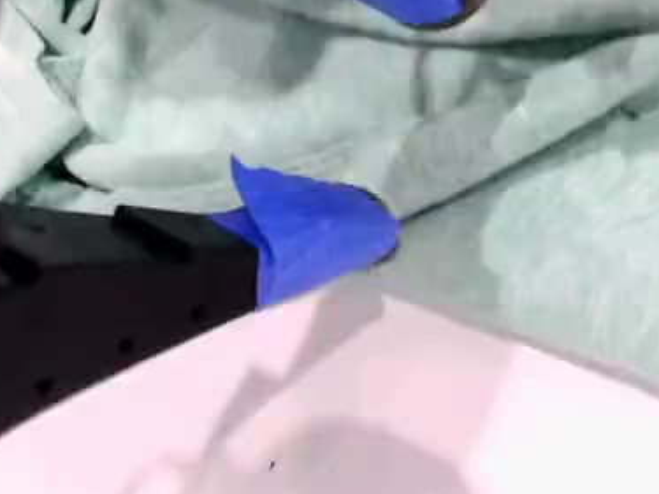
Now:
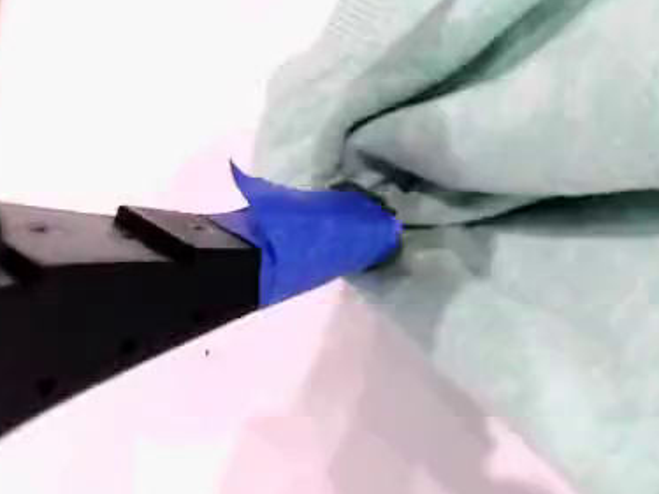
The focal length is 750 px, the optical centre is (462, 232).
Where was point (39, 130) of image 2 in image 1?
out of view
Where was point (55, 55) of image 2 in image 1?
out of view
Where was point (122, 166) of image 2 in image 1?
out of view
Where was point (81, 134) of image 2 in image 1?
out of view
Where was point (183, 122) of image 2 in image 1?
out of view
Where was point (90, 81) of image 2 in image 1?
out of view
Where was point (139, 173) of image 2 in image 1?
out of view
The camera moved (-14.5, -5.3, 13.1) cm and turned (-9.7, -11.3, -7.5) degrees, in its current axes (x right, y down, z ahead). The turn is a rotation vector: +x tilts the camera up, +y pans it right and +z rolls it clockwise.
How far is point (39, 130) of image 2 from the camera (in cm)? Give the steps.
Same point in image 1: out of view, so can't triangulate
Estimated depth ~ 31.7 cm
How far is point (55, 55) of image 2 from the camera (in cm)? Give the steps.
Same point in image 1: out of view, so can't triangulate
Estimated depth ~ 31.8 cm
